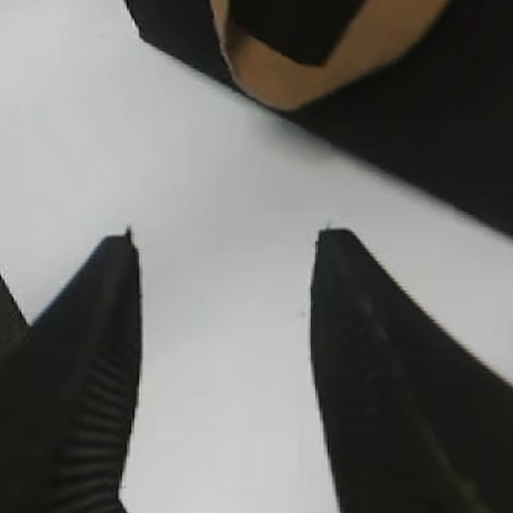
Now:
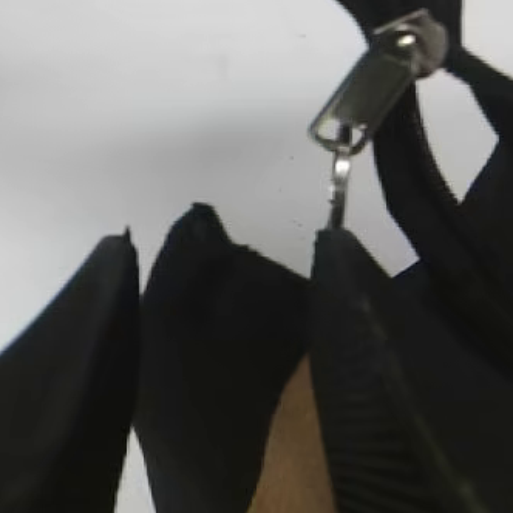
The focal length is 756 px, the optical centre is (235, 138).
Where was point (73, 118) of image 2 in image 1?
out of view
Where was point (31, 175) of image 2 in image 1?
out of view
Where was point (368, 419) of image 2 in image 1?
on the gripper
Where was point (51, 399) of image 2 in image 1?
on the gripper
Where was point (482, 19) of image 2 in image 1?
out of view
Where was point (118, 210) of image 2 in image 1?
out of view
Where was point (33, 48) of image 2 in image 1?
out of view
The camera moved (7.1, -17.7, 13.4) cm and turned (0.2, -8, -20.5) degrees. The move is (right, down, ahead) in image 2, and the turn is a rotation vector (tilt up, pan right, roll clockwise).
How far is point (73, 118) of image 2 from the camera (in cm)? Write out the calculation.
Same point in image 1: out of view, so can't triangulate
Estimated depth ≈ 37.7 cm
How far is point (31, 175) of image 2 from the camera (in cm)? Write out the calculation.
Same point in image 1: out of view, so can't triangulate
Estimated depth ≈ 36.2 cm
